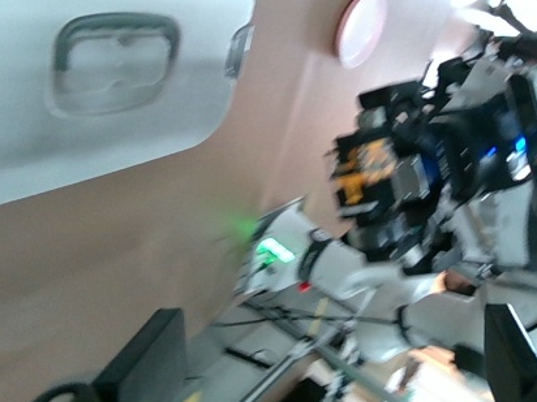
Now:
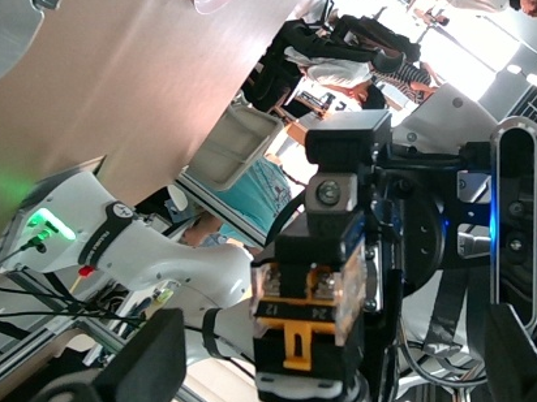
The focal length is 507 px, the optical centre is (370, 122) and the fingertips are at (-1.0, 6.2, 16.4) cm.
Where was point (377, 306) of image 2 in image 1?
[422, 196]
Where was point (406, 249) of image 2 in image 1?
[448, 167]
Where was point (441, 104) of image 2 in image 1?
[479, 73]
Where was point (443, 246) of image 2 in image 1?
[486, 167]
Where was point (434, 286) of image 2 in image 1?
[520, 220]
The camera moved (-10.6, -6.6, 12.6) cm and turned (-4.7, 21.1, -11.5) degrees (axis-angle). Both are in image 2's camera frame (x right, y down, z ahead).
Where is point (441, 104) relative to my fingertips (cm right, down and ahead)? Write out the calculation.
Match in image 1: (479, 73)
Lens distortion: small
With the camera's turn undone = (479, 73) rotated by (4.7, -21.1, 11.5) degrees = (303, 35)
Parallax in x = 303 - 441 = -138 px
Pixels from centre = 303 - 370 = -67 px
Depth = (focal length * move right - pixels from centre * move ahead) / parallax = (507 * (-10.6) - (-67) * 12.6) / (-138) = (-5374.2 - (-844.2)) / (-138) = -4530 / (-138) = 32.8 cm
Right of the camera = (x - centre x) * depth / focal length = (441 - 370) * 32.8 / 507 = 4.6 cm
Down from the camera = (y - centre y) * depth / focal length = (104 - 122) * 32.8 / 507 = -1.2 cm
From the fingertips = (right, down, depth) - fingertips = (4.6, -1.2, 32.8) - (-1.0, 6.2, 16.4) = (5.6, -7.4, 16.4) cm
Would closing now pinch that exact spot? no
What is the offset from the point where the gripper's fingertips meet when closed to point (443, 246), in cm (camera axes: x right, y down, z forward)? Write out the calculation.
Match in image 1: (486, 167)
Lens distortion: small
With the camera's turn undone = (486, 167) rotated by (4.7, -21.1, 11.5) degrees = (291, 128)
Parallax in x = 291 - 443 = -152 px
Pixels from centre = 291 - 370 = -79 px
Depth = (focal length * move right - pixels from centre * move ahead) / parallax = (507 * (-10.6) - (-79) * 12.6) / (-152) = (-5374.2 - (-995.4)) / (-152) = -4378.8 / (-152) = 28.8 cm
Right of the camera = (x - centre x) * depth / focal length = (443 - 370) * 28.8 / 507 = 4.1 cm
Down from the camera = (y - centre y) * depth / focal length = (246 - 122) * 28.8 / 507 = 7.0 cm
From the fingertips = (right, down, depth) - fingertips = (4.1, 7.0, 28.8) - (-1.0, 6.2, 16.4) = (5.1, 0.8, 12.4) cm
Would closing now pinch that exact spot? no
